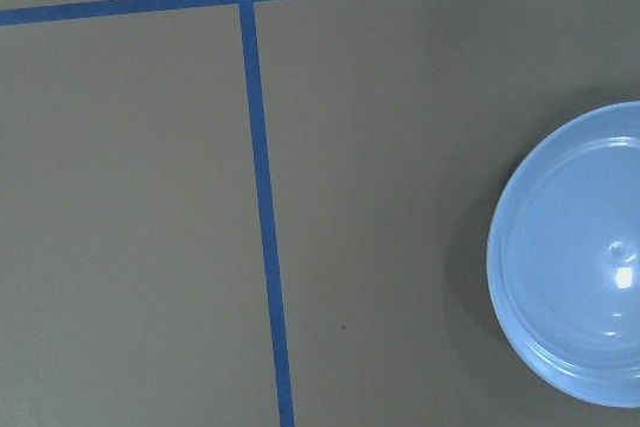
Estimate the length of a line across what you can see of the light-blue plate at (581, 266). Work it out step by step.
Real span ≈ 17.7 cm
Opposite edges: (562, 126), (562, 390)
Apparent span = 390 - 126 = 264 px
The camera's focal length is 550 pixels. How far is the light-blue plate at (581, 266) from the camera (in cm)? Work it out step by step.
Distance from the camera = focal length · real span / apparent span = 550 · 17.7 / 264 = 36.9 cm
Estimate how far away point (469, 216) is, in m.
0.38
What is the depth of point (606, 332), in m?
0.38
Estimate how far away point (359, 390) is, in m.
0.39
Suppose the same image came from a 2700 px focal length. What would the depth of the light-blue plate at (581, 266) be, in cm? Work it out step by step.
Distance from the camera = focal length · real span / apparent span = 2700 · 17.7 / 264 = 181.0 cm
